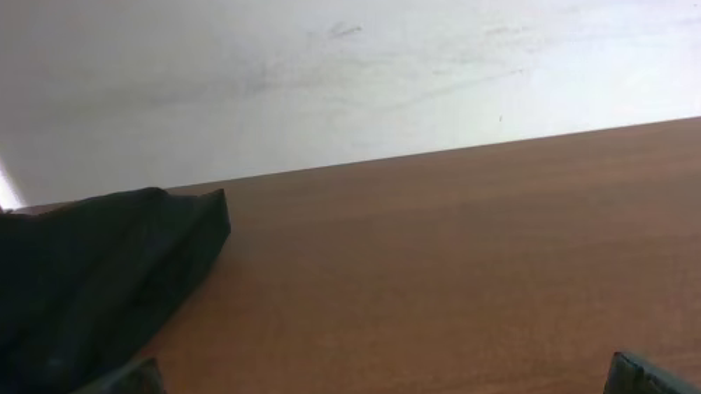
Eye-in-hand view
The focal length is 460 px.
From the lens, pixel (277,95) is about 60.2 centimetres away.
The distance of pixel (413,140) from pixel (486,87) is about 11.7 centimetres.
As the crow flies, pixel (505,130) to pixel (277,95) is 30.5 centimetres.
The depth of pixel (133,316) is 36.0 centimetres.
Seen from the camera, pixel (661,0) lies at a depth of 51.5 centimetres.
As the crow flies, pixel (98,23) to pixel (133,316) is 39.1 centimetres.
